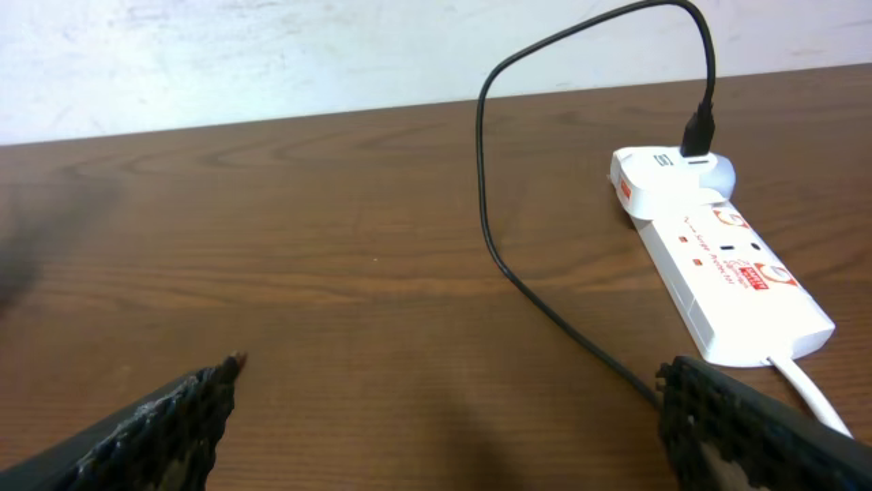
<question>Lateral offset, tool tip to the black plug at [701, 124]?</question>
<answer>That's 17 cm right.</answer>
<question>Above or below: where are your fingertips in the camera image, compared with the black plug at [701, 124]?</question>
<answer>In the camera image, the fingertips are below the black plug at [701, 124].</answer>
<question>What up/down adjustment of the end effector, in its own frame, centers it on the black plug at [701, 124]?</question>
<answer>It's 2 cm up in the gripper's frame.</answer>
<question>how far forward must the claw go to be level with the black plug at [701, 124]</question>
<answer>Approx. 22 cm.</answer>
